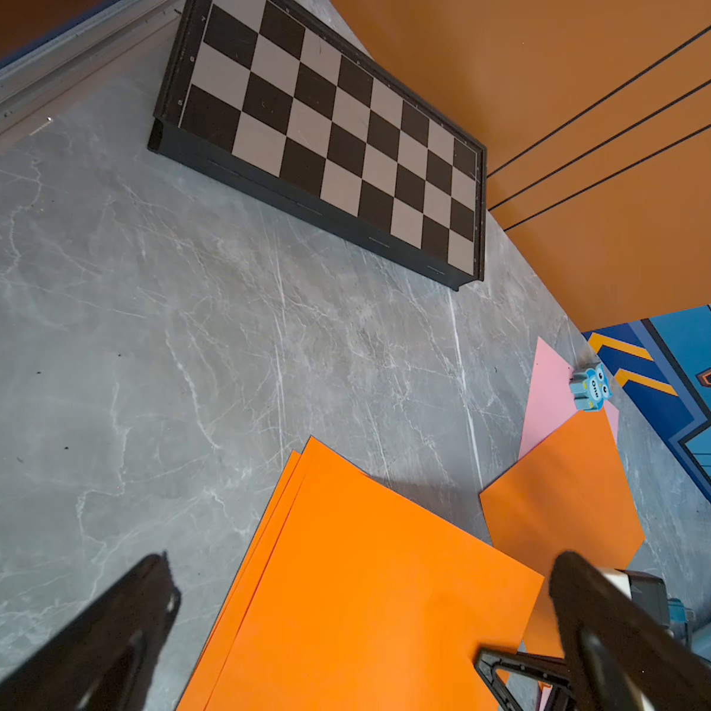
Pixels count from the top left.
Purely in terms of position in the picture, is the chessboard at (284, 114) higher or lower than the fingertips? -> higher
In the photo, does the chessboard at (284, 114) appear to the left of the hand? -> yep
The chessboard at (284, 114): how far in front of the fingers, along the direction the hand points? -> 293 mm
